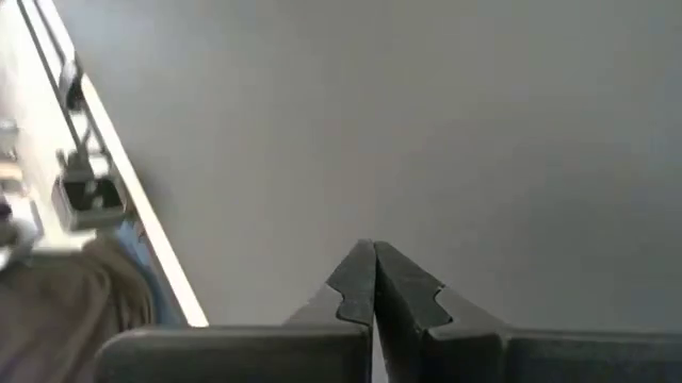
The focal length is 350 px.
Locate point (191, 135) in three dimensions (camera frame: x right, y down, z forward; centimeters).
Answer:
(-12.0, -4.7, 27.2)

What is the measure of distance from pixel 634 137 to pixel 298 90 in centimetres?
16.7

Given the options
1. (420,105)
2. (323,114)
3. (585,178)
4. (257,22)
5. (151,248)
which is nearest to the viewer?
(585,178)

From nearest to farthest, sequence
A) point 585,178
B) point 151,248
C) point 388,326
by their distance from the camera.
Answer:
point 388,326 → point 585,178 → point 151,248

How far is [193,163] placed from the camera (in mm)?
273

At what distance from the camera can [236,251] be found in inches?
9.94

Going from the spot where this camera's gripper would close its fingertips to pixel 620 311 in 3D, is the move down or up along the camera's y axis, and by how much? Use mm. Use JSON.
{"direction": "down", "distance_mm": 28}

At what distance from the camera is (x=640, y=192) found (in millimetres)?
130

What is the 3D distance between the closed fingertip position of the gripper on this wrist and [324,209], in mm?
102

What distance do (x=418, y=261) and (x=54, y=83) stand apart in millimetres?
462

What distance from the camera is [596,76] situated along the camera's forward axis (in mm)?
135

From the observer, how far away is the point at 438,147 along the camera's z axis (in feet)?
0.556

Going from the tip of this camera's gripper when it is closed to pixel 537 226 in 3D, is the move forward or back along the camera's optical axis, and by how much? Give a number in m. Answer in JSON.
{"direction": "forward", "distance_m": 0.039}

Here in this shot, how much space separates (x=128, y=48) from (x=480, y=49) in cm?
31.1

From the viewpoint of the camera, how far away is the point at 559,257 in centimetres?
14.5

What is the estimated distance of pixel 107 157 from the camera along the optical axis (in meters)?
0.348

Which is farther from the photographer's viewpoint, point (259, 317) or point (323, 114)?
point (259, 317)

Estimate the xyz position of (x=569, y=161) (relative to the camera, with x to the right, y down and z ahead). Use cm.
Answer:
(9.3, -1.4, 14.1)

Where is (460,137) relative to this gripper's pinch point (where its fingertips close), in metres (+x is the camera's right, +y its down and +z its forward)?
(0.045, -0.046, 0.054)

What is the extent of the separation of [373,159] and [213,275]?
16.4 cm

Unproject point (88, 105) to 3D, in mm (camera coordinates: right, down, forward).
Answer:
(-269, -94, 360)

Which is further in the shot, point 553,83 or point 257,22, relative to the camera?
point 257,22

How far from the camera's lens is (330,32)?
0.649ft

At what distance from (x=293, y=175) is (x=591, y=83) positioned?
15.8cm

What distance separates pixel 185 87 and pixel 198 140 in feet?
0.148

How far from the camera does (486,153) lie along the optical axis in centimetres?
15.8

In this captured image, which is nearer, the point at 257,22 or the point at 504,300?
the point at 504,300
